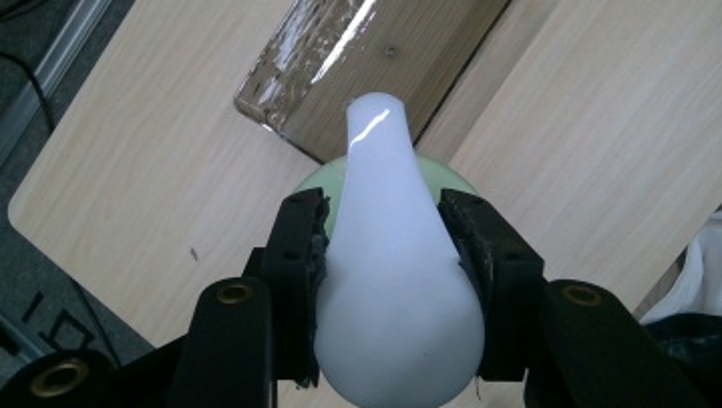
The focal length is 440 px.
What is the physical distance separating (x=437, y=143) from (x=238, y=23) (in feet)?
0.803

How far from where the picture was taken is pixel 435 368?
77 millimetres

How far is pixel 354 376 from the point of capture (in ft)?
0.257

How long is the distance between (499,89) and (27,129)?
1.294 m

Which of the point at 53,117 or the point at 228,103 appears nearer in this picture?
the point at 228,103

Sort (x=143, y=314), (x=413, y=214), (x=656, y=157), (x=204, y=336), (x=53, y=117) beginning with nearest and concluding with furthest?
1. (x=204, y=336)
2. (x=413, y=214)
3. (x=656, y=157)
4. (x=143, y=314)
5. (x=53, y=117)

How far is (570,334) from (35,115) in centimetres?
146.3

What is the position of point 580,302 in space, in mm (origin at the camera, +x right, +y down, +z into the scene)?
(35, 16, 71)

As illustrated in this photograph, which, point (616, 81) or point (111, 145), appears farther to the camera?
point (111, 145)

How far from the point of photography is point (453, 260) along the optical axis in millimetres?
88

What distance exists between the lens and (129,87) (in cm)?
47.0

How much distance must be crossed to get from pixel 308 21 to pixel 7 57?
1.235 meters

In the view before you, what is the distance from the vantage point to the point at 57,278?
1.156 meters

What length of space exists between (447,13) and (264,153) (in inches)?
9.10

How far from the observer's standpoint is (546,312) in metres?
0.071

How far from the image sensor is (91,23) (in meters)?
1.136

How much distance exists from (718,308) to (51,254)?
0.684 meters

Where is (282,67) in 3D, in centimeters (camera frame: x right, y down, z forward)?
(-7.6, -13.1, 41.6)

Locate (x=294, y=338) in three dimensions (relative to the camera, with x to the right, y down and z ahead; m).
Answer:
(-0.012, 0.025, 0.080)

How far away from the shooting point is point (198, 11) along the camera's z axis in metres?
0.460

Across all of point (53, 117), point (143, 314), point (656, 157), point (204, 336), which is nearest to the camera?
point (204, 336)

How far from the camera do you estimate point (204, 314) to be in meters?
0.066

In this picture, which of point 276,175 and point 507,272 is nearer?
point 507,272
